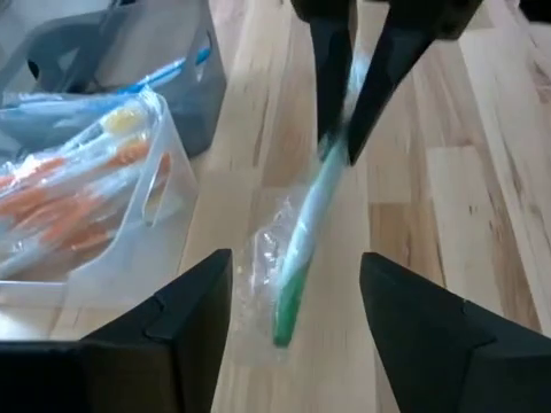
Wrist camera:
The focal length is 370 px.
1. What's the as-the-crow-flies distance from the surface at (465, 191) to the surface at (299, 282)? (in m) Leave out the unit.
0.187
2. What's the as-the-crow-flies distance from the surface at (235, 189) to the surface at (102, 352)? (in m) Leave out the unit.
0.265
3. What's the as-the-crow-flies distance from the surface at (307, 306) to the surface at (223, 168)? (in m) Leave out the unit.
0.143
4. Say which is more distant from the camera: the surface at (307, 306) or the surface at (102, 352).
surface at (307, 306)
